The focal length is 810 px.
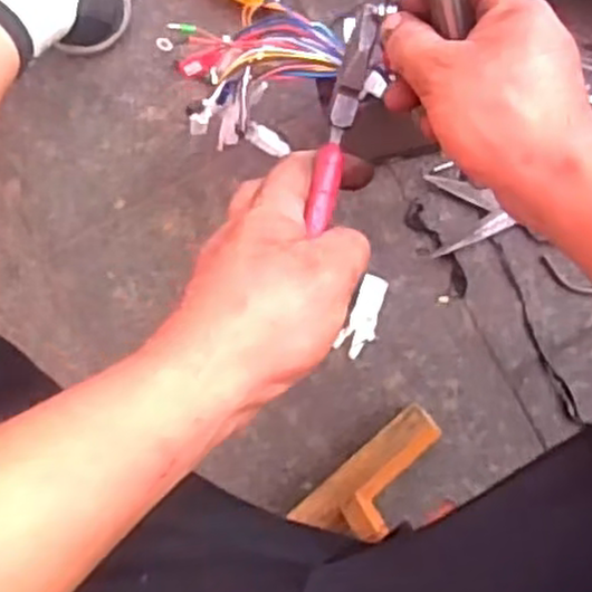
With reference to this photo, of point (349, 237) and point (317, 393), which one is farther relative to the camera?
point (317, 393)

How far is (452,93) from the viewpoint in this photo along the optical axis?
0.353 meters

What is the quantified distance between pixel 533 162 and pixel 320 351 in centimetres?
12.2

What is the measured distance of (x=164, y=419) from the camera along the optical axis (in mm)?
328

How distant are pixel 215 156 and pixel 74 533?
458 millimetres

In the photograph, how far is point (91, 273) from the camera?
74.2cm

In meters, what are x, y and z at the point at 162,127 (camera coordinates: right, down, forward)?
(-0.117, -0.150, 0.718)

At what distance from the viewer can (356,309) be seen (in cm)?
72.6

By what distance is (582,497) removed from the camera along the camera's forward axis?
35.1 cm

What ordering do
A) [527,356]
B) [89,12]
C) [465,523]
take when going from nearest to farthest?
[465,523] → [89,12] → [527,356]

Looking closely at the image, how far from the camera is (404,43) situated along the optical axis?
0.376 meters

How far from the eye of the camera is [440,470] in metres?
0.748

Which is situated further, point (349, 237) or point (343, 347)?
point (343, 347)

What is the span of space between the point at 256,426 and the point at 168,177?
0.772ft

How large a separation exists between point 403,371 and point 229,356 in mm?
420

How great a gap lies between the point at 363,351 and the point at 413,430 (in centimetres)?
8.0

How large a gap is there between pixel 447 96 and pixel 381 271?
37.9cm

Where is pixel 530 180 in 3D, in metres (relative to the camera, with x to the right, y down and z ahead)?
(0.100, -0.049, 0.335)

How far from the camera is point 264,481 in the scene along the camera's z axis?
76.0 cm

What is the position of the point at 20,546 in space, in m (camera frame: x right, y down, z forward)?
(-0.091, 0.082, 0.300)

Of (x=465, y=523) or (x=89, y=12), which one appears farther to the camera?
(x=89, y=12)

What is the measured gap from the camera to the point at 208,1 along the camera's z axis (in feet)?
2.299

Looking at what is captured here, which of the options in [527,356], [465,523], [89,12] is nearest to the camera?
[465,523]
